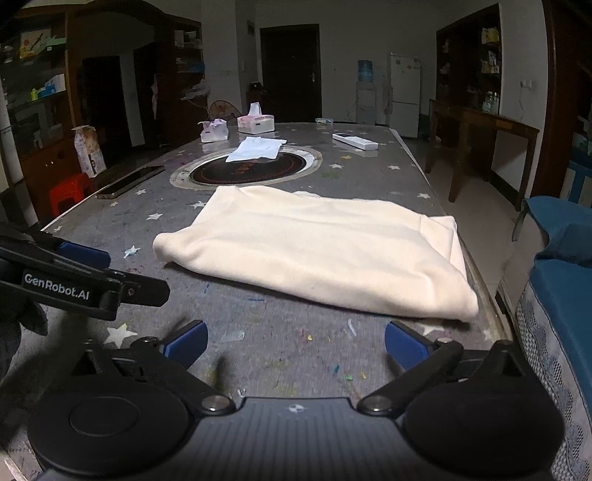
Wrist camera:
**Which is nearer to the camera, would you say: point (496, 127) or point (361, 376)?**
Going with point (361, 376).

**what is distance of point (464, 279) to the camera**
170 millimetres, roughly.

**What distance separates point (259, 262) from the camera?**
Its depth is about 214 millimetres.

